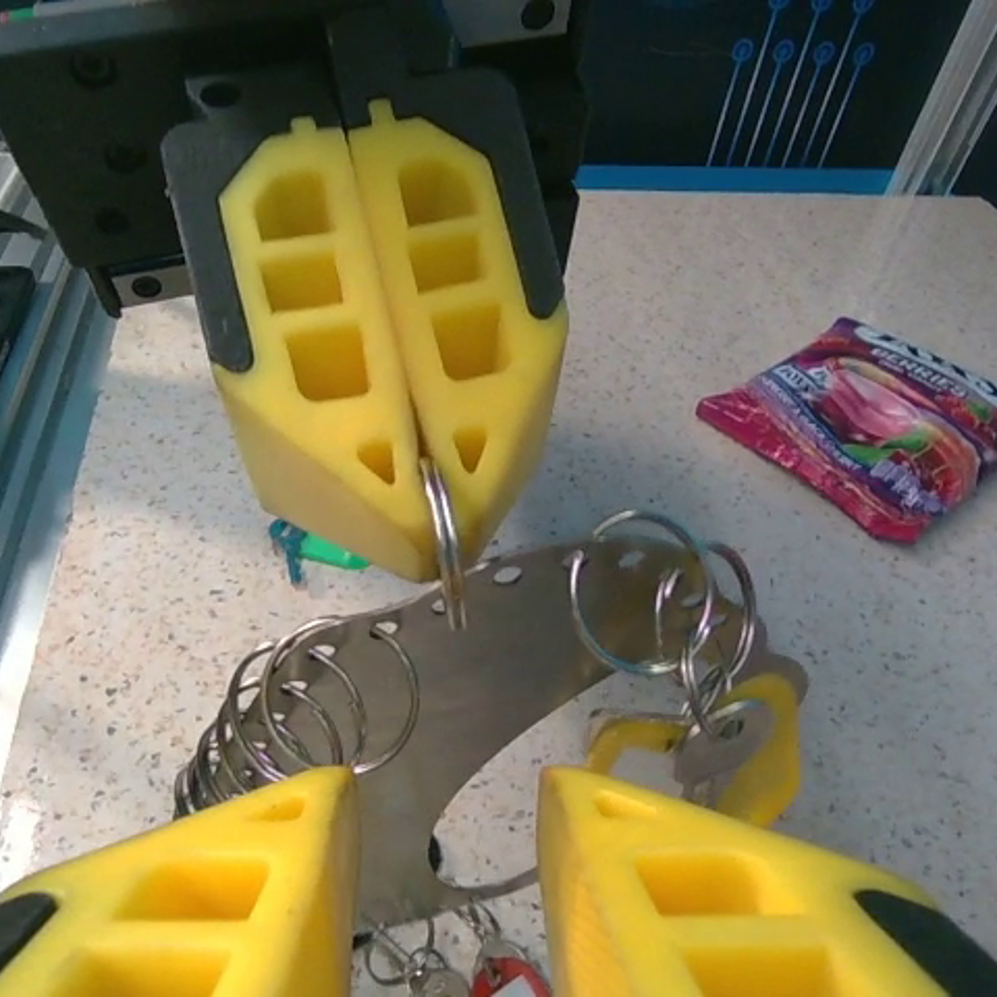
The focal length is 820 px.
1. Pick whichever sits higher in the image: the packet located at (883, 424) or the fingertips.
The packet located at (883, 424) is higher in the image.
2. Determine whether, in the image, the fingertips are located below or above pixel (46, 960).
The fingertips appear above pixel (46, 960) in the image.
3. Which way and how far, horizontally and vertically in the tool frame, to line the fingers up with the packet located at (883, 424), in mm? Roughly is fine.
It's 225 mm right and 73 mm down in the gripper's frame.
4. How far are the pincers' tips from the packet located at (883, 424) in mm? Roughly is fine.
The gap is 400 mm.
